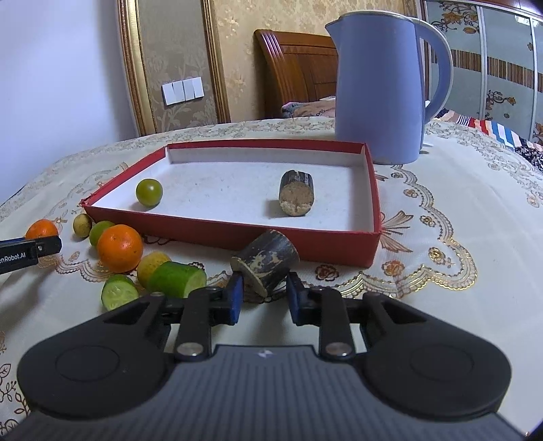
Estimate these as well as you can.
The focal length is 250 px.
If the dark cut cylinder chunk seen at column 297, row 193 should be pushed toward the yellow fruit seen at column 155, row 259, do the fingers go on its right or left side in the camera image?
Right

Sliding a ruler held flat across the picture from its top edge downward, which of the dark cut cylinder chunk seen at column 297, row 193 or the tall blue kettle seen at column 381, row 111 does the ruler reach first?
The tall blue kettle

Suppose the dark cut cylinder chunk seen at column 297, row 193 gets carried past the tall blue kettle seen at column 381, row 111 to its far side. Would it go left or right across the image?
Right

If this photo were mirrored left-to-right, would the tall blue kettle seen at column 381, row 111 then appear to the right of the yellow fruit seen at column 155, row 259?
No

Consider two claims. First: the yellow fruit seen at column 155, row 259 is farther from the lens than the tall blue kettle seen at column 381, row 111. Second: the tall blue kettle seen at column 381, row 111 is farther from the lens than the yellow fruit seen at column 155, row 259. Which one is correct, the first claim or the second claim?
The second claim

